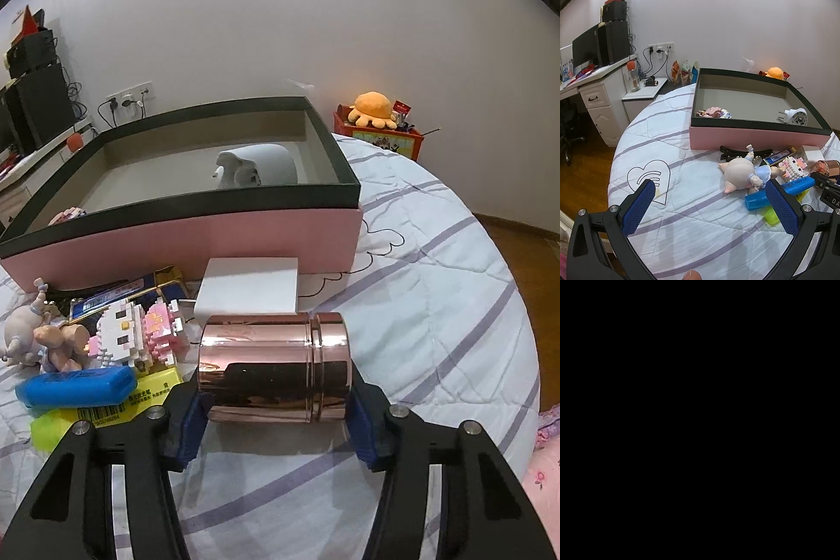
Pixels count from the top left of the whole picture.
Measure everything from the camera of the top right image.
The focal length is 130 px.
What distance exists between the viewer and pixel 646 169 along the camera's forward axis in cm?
17.5

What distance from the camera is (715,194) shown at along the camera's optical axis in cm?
15.4

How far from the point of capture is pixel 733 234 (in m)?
0.117

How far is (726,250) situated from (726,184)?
0.080m

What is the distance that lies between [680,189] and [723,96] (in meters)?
0.251

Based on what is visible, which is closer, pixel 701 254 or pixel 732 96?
pixel 701 254

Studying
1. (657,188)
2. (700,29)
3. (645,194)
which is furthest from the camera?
(700,29)

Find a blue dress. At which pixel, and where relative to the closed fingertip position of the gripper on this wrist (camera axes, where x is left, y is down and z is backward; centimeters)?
[763, 173], offset (-7.2, 0.6, -2.2)

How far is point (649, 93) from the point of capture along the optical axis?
3.093ft

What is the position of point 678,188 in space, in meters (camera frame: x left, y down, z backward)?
(0.028, 0.061, -0.159)

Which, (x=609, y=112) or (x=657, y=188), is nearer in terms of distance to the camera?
(x=657, y=188)

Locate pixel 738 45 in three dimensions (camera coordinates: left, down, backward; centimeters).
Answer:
(-30.9, -81.1, -88.5)

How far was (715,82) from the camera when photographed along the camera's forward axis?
35.1 centimetres

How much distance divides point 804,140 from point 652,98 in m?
0.956

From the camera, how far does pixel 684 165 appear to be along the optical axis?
184 millimetres

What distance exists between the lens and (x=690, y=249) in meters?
0.105

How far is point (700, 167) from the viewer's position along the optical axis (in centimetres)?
18.3

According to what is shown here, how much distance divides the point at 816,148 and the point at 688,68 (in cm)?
106.6
